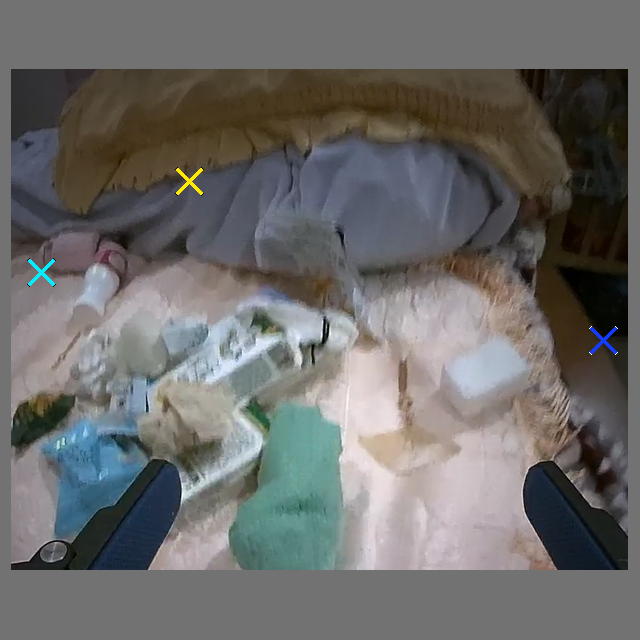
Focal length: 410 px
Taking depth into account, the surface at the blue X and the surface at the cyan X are 1.355 meters apart.
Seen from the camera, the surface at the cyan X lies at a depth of 0.554 meters.
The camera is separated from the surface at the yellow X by 0.428 meters.
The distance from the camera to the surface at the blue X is 0.970 meters.
